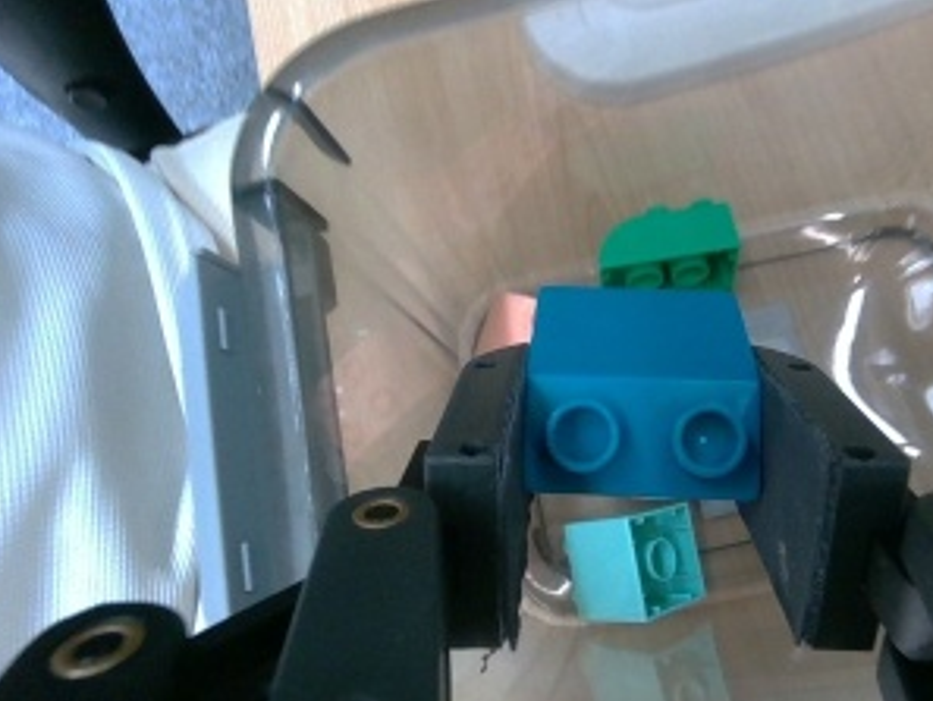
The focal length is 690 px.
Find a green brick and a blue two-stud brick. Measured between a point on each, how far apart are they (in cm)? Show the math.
Green brick: pixel (673, 253), depth ≈ 22.8 cm
Blue two-stud brick: pixel (642, 410), depth ≈ 9.6 cm
Gap in the image plane ≈ 5.2 cm
Depth gap = 22.8 - 9.6 = 13.2 cm
Distance = √(gap in the image plane² + depth gap²) = √(5.2² + 13.2²) = 14.2 cm
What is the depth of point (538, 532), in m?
0.245
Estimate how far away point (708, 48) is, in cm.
27.9
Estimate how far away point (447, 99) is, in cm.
16.8
